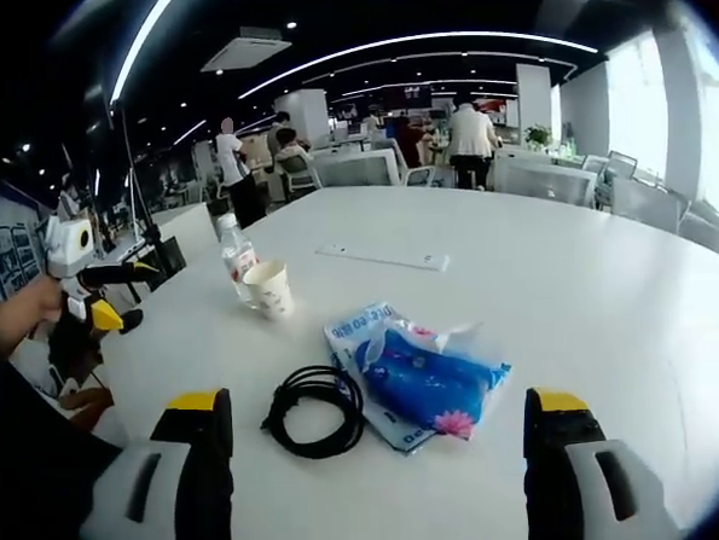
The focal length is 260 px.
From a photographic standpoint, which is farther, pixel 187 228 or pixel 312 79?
pixel 312 79

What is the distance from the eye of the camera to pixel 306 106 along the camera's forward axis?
3957 mm

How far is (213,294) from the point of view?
0.540 m

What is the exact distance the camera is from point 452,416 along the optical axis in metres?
0.195

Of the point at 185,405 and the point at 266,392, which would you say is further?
the point at 266,392

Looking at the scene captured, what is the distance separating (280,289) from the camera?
402mm

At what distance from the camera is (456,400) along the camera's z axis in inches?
7.94

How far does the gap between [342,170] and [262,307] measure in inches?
39.78

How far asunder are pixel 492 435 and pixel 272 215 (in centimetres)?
102.1

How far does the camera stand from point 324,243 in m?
0.671

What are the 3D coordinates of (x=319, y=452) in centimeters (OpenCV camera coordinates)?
(-4.3, 18.7, 21.0)

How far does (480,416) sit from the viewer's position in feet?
0.608

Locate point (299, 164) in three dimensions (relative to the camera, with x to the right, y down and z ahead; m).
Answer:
(-0.779, -1.346, 3.003)

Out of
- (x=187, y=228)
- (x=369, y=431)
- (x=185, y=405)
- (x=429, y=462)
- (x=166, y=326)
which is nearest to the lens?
(x=185, y=405)

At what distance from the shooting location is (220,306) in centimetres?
49.1

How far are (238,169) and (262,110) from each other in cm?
329.0

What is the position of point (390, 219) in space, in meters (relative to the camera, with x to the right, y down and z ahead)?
(0.094, -0.153, 0.753)

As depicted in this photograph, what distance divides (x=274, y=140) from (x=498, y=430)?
3708mm

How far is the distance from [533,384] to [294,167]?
3.343 metres

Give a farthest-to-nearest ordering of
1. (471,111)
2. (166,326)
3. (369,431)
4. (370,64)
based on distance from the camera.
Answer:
(370,64), (471,111), (166,326), (369,431)

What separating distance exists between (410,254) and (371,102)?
14.652ft

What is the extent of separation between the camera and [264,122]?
4649mm
